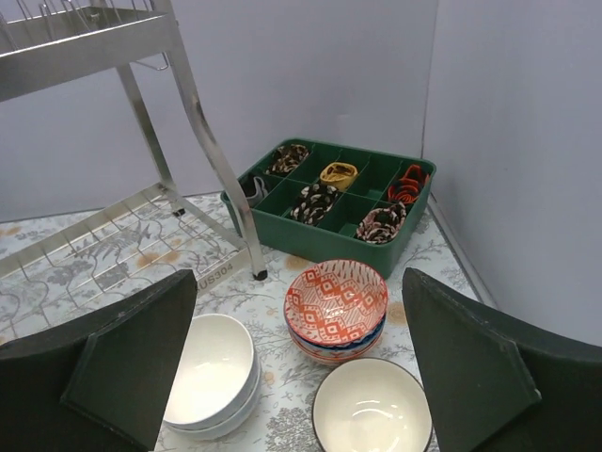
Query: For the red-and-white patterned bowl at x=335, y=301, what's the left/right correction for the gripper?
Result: Right 4.3 centimeters
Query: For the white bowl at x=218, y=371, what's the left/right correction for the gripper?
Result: Left 9.2 centimeters
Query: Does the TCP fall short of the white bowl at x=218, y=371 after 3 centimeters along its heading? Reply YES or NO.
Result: YES
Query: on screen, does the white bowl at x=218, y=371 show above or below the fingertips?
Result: Below
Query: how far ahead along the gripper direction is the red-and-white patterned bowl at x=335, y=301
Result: 15.0 centimeters
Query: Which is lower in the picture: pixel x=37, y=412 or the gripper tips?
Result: Pixel x=37, y=412
